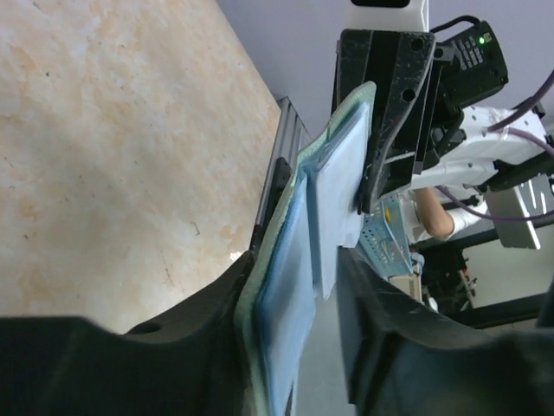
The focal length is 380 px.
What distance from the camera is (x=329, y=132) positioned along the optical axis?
15.2cm

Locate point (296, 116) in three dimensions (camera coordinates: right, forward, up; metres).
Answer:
(0.043, 0.808, 0.197)

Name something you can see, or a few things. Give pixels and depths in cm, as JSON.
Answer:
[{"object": "holder", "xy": [286, 295], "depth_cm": 12.0}]

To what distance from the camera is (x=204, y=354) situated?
65 millimetres

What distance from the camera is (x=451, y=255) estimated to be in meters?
5.548

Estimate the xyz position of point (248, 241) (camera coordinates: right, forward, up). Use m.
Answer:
(-0.035, 0.466, -0.041)

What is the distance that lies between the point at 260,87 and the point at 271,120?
62 mm

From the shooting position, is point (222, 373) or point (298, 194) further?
point (298, 194)

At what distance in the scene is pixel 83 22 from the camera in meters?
0.336

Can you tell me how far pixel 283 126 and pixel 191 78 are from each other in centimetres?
27.1

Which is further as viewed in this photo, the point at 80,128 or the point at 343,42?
the point at 80,128

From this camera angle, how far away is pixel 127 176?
1.064 feet

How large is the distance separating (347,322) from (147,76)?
361 mm

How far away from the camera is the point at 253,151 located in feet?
1.840

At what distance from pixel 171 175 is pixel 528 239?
0.988 m

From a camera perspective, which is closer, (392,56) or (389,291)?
(389,291)

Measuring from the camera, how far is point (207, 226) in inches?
15.74

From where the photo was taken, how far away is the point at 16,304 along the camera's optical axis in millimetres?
217
